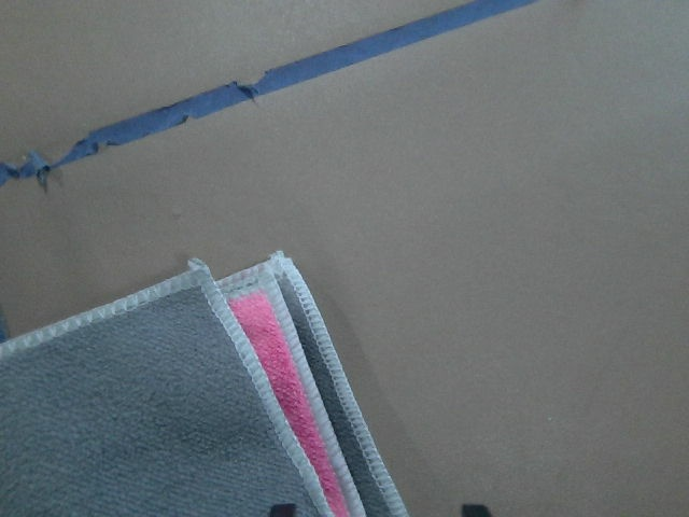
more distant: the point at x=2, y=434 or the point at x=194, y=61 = point at x=194, y=61
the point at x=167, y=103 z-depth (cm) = 21.8
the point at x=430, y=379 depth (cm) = 21.1
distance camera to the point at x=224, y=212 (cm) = 21.3
